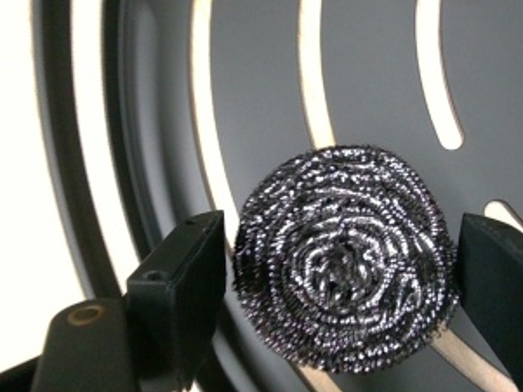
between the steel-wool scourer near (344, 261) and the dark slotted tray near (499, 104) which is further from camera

The dark slotted tray

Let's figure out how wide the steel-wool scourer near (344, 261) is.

47 millimetres

